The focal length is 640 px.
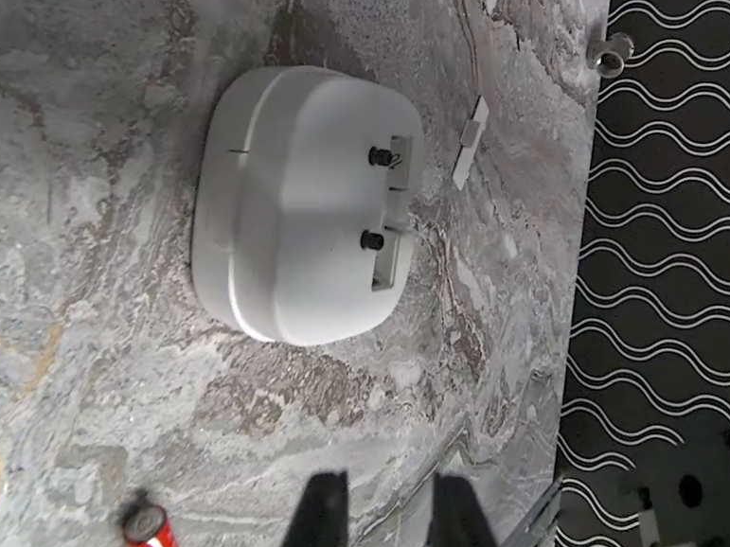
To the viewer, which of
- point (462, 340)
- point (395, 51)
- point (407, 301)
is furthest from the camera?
point (462, 340)

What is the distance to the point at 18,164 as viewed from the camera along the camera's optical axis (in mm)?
165

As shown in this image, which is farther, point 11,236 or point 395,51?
point 395,51

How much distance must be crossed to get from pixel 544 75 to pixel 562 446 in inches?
16.19

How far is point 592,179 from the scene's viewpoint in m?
0.682

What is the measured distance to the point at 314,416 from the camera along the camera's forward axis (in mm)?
302

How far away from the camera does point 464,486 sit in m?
0.093

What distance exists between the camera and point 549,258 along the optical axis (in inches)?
22.10

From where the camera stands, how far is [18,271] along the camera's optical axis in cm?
17.3

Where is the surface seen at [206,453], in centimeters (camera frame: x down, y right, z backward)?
(5.9, -5.7, -25.0)

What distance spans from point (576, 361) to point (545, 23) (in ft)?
1.225

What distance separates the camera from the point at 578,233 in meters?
0.633

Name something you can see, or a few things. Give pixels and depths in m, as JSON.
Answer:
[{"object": "white rounded plastic alarm case", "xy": [304, 206], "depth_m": 0.202}, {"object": "small white strip", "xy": [470, 138], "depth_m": 0.378}]

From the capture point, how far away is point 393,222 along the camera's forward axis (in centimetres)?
24.8

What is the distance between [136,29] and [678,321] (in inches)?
24.21

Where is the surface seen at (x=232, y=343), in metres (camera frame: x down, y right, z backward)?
(0.022, -0.049, -0.247)

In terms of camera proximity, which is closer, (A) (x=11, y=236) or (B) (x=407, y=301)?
(A) (x=11, y=236)

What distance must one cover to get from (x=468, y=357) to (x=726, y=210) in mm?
356
